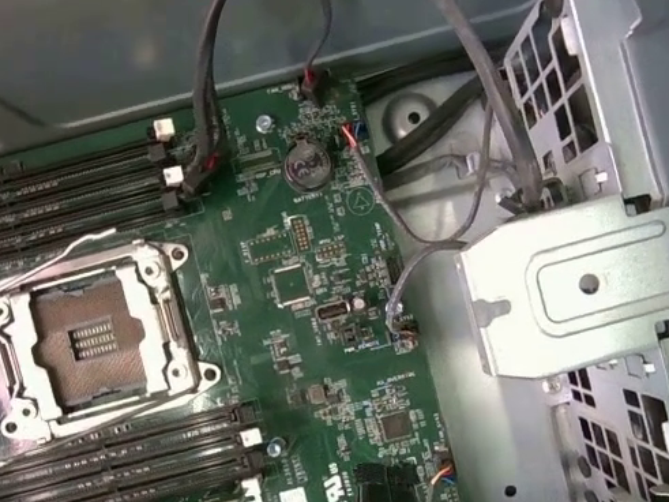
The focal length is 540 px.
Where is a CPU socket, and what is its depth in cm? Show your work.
Location: (87, 330)
Opposite edges: (2, 362), (181, 315)
Size in the image = √((181 − 2)² + (362 − 315)²) = 185 px
Actual size ≈ 8.4 cm
Distance from the camera = focal length × actual size / size in the image = 540 × 8.4 / 185 = 24.5 cm
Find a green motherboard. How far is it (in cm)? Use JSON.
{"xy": [288, 273], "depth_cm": 24.4}
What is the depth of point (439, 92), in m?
0.26
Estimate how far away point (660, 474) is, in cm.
18.9
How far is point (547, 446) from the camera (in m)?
0.26
